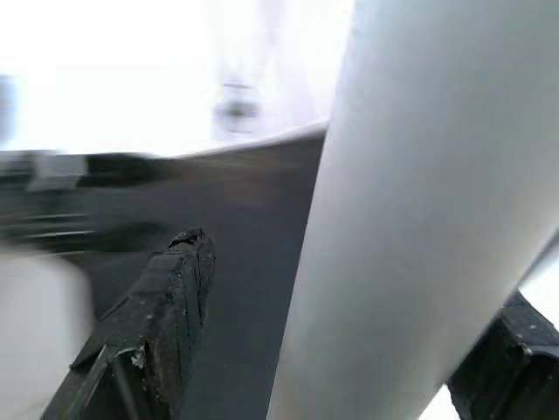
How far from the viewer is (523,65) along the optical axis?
4.0 cm

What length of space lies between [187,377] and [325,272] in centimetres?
4.1

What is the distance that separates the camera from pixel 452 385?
7.5cm

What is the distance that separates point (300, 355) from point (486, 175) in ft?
0.168

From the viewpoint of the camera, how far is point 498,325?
64mm

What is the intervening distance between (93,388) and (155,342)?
1.1 centimetres

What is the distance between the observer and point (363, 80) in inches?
2.01

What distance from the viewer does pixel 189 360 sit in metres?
0.078

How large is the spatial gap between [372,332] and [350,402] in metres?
0.019

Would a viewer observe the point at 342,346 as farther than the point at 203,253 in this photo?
No

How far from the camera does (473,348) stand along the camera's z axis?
0.067 metres

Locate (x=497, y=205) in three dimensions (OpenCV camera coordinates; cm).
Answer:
(2.9, 0.0, 4.8)

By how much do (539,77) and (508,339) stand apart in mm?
45

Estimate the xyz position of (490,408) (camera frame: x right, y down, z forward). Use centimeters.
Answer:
(4.0, 3.9, 6.7)

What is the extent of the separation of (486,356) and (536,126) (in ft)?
0.149

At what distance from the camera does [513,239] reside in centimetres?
5.1

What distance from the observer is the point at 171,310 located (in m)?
0.069

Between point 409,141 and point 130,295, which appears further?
point 130,295

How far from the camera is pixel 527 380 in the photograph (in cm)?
6.1

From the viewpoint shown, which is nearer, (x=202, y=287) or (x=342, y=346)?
(x=342, y=346)

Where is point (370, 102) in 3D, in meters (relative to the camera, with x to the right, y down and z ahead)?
(0.013, -0.015, 0.051)
